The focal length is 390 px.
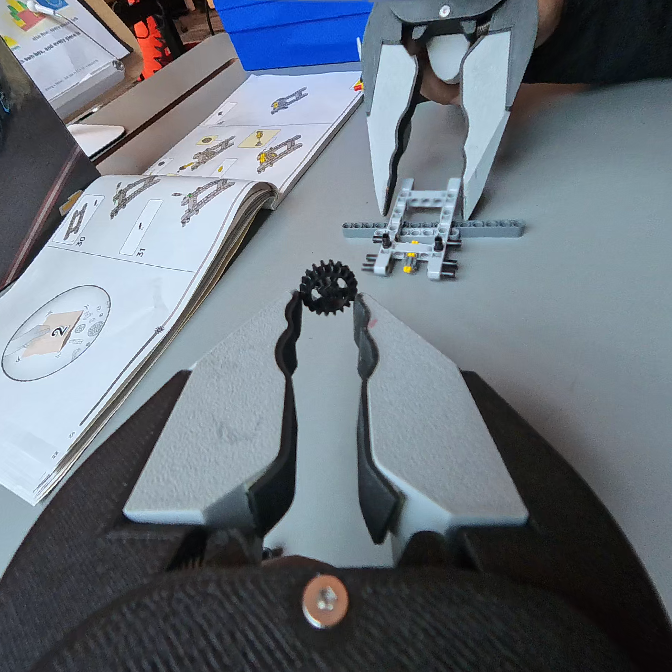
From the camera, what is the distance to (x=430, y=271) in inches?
9.13

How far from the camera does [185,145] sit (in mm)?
434

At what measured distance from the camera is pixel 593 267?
0.220 m

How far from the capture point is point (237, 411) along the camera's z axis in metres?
0.083

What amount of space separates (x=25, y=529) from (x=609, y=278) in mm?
330

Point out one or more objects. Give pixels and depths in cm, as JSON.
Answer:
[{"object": "blue bin", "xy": [292, 27], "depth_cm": 49.5}, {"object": "open instruction booklet", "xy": [70, 319], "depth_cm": 28.2}, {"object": "small black gear", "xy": [327, 288], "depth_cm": 13.5}]

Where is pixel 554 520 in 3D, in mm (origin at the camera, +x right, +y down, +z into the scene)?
(36, 30, 64)

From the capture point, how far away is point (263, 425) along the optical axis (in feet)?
0.262

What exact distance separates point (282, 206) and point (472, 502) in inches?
11.90

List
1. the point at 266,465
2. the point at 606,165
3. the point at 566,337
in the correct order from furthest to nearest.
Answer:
1. the point at 606,165
2. the point at 566,337
3. the point at 266,465

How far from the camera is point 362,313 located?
0.121 metres

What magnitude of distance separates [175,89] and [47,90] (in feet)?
0.774

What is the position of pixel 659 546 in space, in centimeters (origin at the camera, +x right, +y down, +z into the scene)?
(11.4, 7.4, 13.9)

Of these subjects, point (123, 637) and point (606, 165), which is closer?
point (123, 637)

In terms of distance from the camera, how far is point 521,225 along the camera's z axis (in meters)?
0.239

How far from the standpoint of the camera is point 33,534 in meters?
0.060

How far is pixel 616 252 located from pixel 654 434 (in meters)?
0.111
